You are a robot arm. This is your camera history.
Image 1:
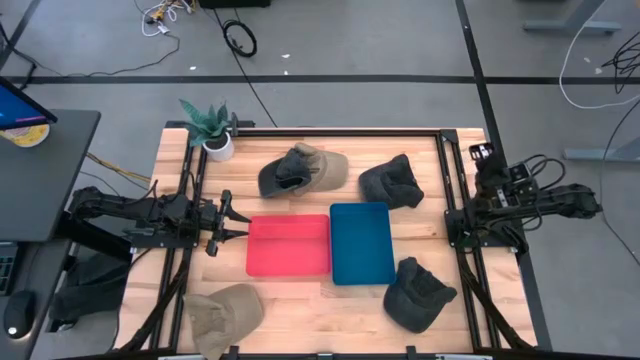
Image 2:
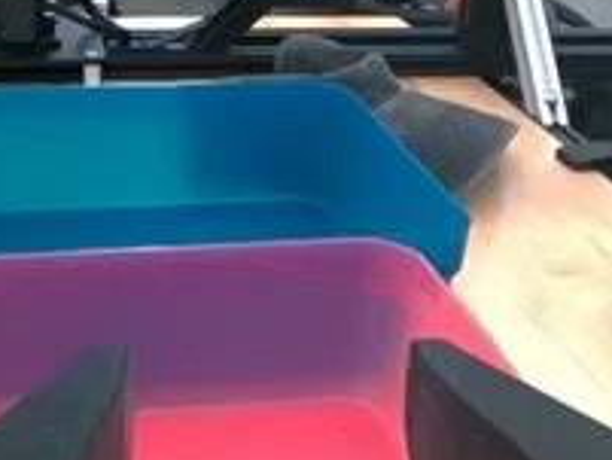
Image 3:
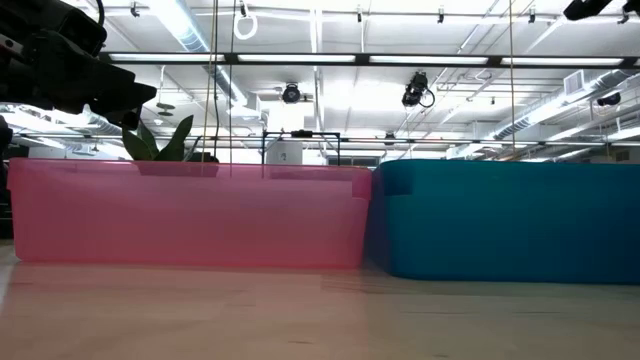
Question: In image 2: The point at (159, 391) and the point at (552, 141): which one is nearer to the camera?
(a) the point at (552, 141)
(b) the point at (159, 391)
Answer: b

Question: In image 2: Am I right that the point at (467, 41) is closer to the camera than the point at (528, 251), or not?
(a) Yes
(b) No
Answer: b

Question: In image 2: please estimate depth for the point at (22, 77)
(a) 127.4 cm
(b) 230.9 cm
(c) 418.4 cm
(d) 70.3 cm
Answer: d

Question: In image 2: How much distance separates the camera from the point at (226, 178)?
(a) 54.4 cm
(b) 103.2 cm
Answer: a

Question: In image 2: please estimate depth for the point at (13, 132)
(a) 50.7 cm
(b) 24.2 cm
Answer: a

